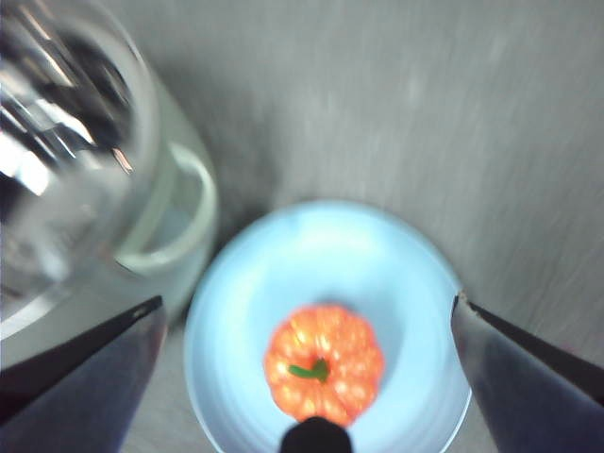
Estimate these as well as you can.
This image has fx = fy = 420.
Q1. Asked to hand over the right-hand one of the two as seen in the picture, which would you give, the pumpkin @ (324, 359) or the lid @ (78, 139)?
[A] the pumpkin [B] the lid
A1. A

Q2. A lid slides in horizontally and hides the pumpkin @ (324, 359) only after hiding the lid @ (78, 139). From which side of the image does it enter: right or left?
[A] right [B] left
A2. B

